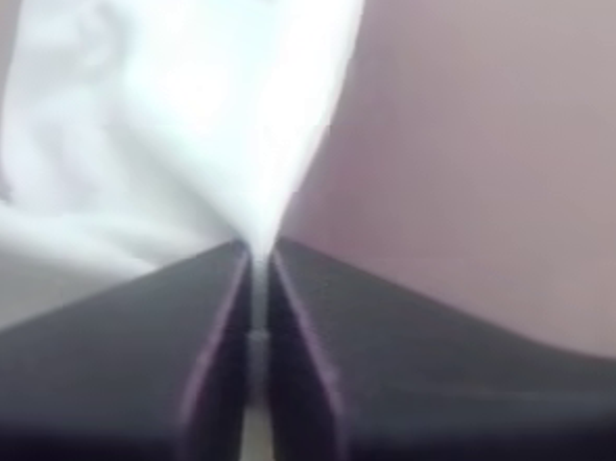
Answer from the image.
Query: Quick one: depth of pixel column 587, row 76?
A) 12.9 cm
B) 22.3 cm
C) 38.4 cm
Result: B
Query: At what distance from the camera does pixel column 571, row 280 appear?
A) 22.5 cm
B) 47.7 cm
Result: A
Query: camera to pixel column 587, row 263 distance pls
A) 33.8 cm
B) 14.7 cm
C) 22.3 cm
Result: C
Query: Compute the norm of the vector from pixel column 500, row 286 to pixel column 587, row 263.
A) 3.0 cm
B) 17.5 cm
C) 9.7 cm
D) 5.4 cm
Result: A
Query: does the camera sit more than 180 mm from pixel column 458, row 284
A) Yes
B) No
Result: A
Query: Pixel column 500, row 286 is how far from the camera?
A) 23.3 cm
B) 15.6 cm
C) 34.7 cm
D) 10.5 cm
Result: A
